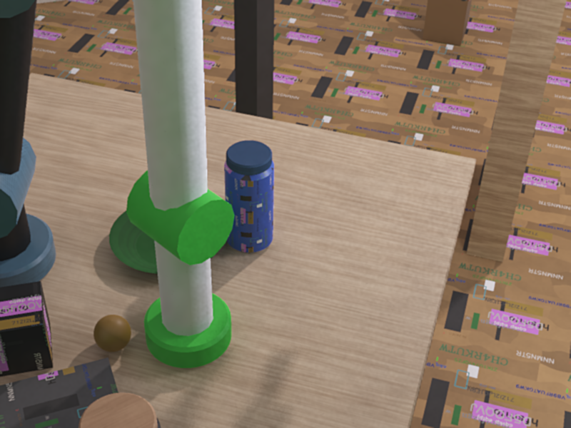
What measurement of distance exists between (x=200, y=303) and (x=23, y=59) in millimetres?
321

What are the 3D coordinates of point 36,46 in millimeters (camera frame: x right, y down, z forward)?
(-879, -592, 3147)

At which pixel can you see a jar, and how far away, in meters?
[250, 195], 1.094 meters

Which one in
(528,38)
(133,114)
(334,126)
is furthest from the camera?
(334,126)

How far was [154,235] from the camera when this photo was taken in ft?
2.974

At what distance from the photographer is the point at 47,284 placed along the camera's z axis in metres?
1.111

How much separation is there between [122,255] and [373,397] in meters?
0.369

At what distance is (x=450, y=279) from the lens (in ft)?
7.491

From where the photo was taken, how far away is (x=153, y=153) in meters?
0.851

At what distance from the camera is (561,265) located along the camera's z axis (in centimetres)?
233.3

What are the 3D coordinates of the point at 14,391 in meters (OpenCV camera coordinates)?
(-0.293, 0.192, 0.962)

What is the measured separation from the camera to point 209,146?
134.3cm

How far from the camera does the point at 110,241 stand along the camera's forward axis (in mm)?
1142

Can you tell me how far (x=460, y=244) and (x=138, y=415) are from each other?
1690 millimetres

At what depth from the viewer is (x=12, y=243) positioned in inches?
42.63

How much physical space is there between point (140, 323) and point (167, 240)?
210 mm

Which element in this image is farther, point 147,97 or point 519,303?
point 519,303

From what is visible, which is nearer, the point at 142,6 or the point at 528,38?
the point at 142,6
